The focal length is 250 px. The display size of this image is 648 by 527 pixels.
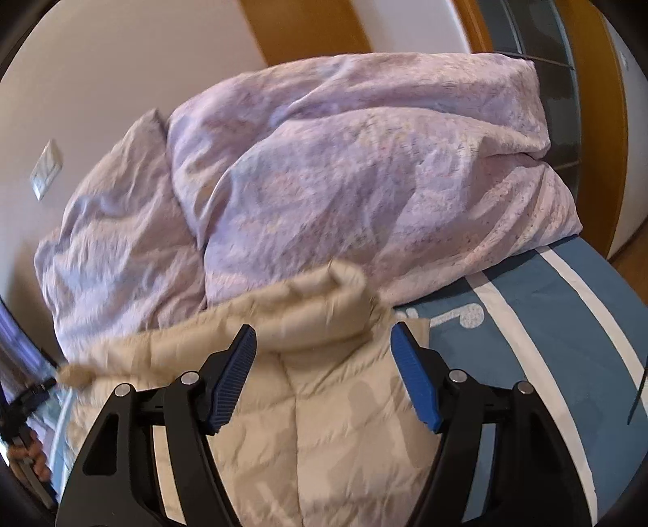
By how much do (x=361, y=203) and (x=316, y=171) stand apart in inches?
2.09

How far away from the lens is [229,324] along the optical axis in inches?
7.28

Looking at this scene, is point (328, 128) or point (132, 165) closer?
point (328, 128)

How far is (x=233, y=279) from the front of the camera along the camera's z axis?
1.026 ft

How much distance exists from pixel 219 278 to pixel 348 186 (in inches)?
8.42

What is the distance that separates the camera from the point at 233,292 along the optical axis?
0.313m

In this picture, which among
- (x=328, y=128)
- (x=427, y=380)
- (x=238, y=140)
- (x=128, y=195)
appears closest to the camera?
(x=427, y=380)

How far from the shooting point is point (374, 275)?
0.276 meters

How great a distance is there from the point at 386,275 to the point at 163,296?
0.323m

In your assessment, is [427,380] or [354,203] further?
[354,203]

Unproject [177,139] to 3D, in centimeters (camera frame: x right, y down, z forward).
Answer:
(-19.2, -16.4, 25.9)

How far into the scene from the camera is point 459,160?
19.4 cm

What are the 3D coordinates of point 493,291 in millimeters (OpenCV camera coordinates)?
(203, 33, 246)

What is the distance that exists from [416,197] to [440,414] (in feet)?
0.680

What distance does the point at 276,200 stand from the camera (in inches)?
9.66

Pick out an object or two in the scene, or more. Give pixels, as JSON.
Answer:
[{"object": "jacket", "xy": [324, 426]}]

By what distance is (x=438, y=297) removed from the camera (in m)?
0.272

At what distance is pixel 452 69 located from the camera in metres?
0.203
